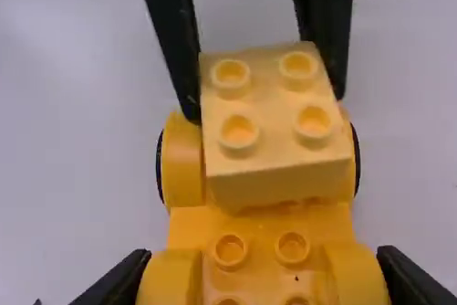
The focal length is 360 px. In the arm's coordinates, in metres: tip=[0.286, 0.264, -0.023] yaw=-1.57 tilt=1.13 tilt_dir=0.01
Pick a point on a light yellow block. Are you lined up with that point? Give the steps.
Light yellow block: at (264, 111)
Spot straight below the gripper: (268, 269)
Offset right in the image ≈ 0.000 m
Offset up in the image ≈ 0.027 m
Image right, in the arm's axes = (cos(yaw), sin(yaw)) = (cos(-1.57), sin(-1.57)) = (0.001, -1.000)
Image up, in the arm's axes = (-sin(yaw), cos(yaw)) = (1.000, 0.001)
Move = offset right × image right + offset up × image up = 0.000 × (0.001, -1.000) + 0.027 × (1.000, 0.001) = (0.027, 0.000) m
New position = tip + move = (0.286, 0.264) + (0.027, 0.000) = (0.313, 0.264) m
Length of the move = √(0.027² + 0.000²) = 0.027 m
Lined up (within 0.02 m)? 0.027 ≥ 0.02, so no
